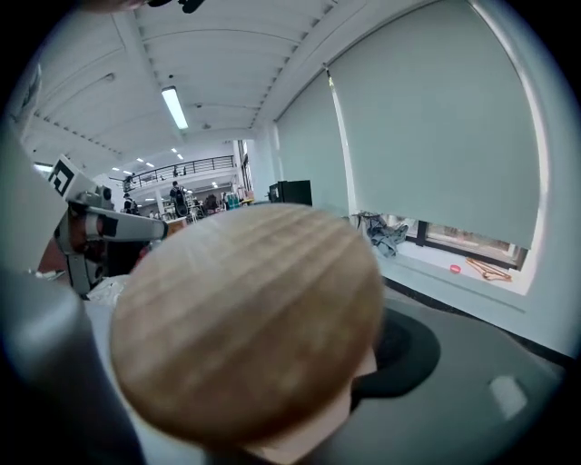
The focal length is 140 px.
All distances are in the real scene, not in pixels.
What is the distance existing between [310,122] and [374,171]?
1.32 m

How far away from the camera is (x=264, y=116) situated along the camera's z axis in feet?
8.32

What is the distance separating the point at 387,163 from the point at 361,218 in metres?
0.59

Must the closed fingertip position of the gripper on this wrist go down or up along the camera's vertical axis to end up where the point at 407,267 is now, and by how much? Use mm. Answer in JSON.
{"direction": "down", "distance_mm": 265}

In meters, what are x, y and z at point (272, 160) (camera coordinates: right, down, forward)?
(-0.431, -1.563, 2.875)

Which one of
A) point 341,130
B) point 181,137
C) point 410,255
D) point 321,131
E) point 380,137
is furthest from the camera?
point 181,137

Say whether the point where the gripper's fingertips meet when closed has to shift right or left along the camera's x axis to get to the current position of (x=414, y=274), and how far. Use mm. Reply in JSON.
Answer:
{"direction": "right", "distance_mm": 1007}

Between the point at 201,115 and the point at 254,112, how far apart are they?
47.92 inches

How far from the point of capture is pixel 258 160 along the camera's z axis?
11.884 ft

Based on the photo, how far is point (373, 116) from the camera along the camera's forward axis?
97.3 cm

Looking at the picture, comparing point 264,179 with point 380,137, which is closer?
point 380,137

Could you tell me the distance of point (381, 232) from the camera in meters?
1.08

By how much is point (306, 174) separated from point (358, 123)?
120.8 centimetres

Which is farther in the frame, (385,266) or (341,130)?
(341,130)

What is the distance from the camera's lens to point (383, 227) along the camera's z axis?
3.568ft

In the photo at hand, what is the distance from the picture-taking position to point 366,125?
108.2 centimetres

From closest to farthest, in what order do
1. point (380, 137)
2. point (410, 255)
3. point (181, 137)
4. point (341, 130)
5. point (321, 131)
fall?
point (410, 255) < point (380, 137) < point (341, 130) < point (321, 131) < point (181, 137)

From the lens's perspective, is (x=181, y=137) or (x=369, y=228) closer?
(x=369, y=228)

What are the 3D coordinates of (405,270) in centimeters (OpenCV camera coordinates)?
(96.0, 34.7, 92.8)

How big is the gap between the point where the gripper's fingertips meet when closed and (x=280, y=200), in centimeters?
143.8

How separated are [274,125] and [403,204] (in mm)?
3077

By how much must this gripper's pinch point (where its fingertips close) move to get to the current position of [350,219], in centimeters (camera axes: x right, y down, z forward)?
(63.2, -15.7, 126.4)

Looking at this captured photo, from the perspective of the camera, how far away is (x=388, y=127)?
0.90 meters

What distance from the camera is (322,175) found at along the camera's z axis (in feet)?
6.28

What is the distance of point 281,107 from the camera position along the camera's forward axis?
215.1cm

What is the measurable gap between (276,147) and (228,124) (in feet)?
5.17

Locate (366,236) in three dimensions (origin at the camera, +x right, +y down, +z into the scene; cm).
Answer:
(69.0, 6.9, 116.6)
